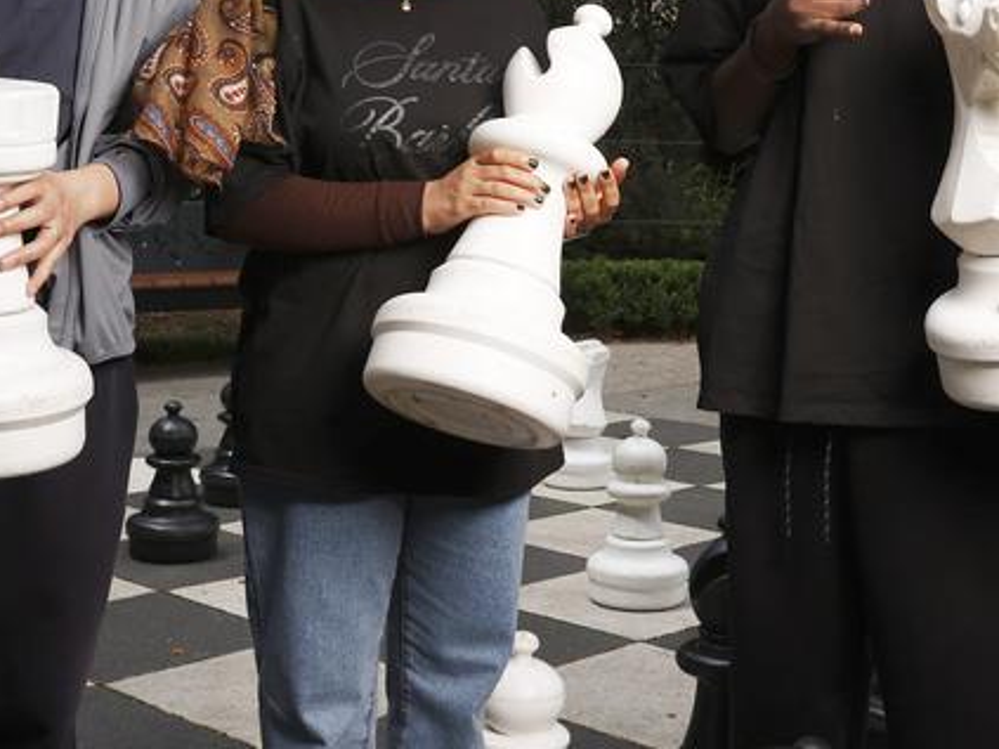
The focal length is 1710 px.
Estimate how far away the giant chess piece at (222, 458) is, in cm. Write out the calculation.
Endpoints: (227, 381), (234, 508)
Physical size: about 36.8 cm
Size in pixels = sqrt((234 - 227)^2 + (508 - 381)^2) = 127 px
Distance from the camera = focal length * physical size / size in pixels = 1710 * 36.8 / 127 = 495.5 cm
